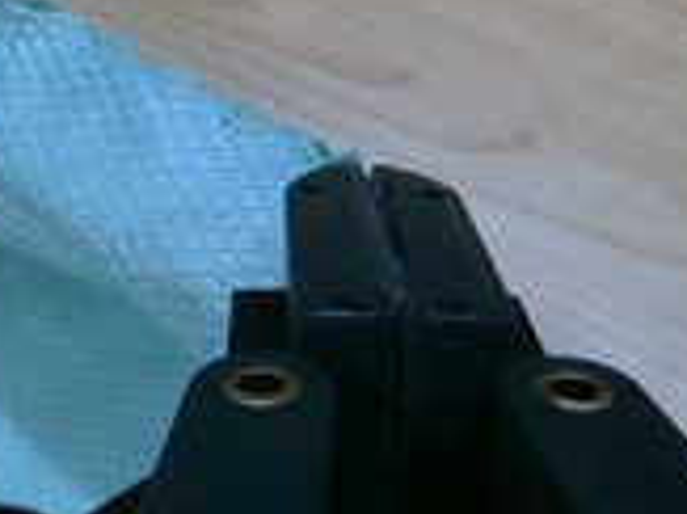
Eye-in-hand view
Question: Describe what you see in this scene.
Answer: A black gripper with its two jaws close together is in the foreground, at the edge of a light blue-green fabric with a crisscross texture. The fabric lies to the left, and a pale surface with wood grain fills the background.

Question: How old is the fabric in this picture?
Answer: I can't tell how old the fabric is from the photo.

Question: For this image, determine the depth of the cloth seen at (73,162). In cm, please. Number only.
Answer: 13

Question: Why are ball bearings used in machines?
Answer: They reduce friction between moving parts so that things like shafts and wheels can turn smoothly.

